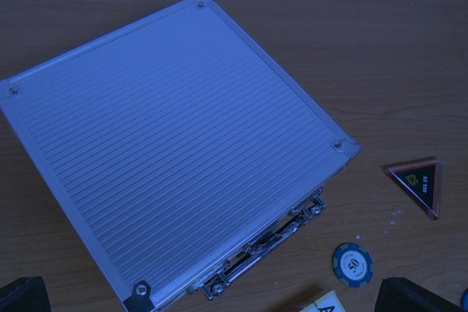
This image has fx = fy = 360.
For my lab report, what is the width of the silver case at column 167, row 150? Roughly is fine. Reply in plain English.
Approximately 8 inches.
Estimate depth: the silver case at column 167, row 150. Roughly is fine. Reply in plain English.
It's 10 inches away.
